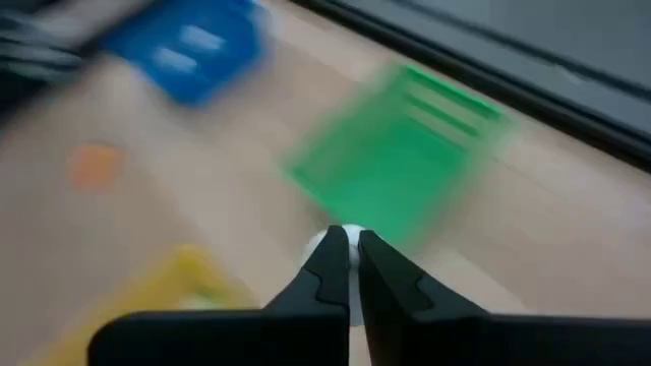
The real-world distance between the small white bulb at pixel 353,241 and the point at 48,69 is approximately 55.4 cm.
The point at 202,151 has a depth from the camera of 35.8 cm.
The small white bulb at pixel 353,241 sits 9.6 cm from the camera.
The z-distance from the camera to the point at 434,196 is 28.8 cm.
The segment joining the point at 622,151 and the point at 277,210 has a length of 30.2 cm.
